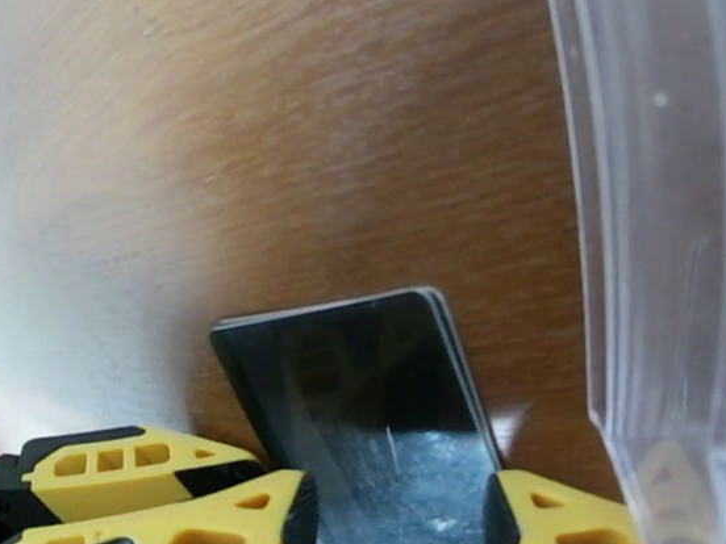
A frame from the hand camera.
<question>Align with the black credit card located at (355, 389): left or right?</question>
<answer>left</answer>
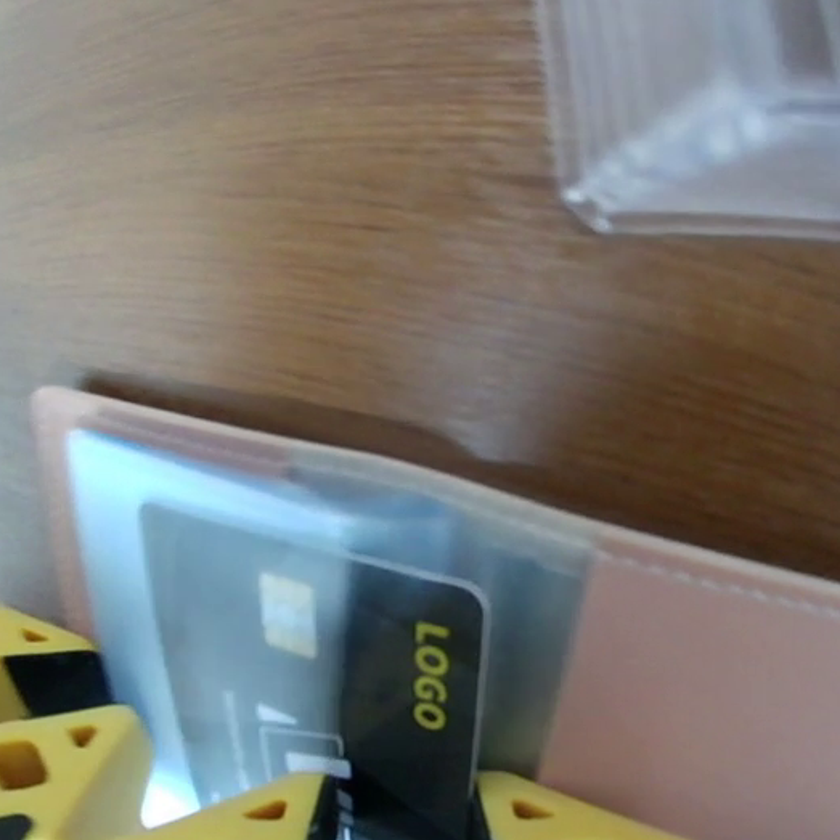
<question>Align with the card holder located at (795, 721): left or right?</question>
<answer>right</answer>
